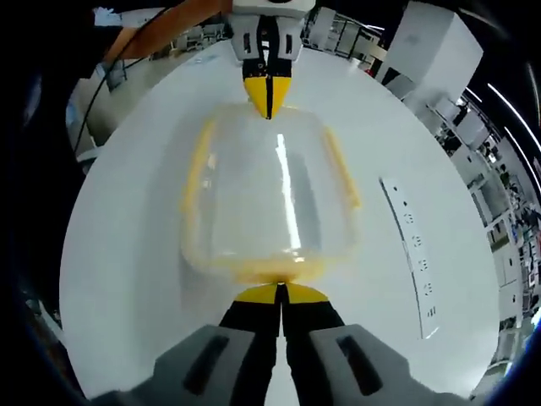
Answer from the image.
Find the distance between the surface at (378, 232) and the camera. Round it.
23 cm
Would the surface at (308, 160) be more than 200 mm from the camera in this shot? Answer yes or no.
Yes
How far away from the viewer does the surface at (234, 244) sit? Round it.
19 cm
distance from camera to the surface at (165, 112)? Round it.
30 cm
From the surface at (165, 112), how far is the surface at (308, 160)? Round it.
34 cm
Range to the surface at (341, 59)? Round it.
114 cm
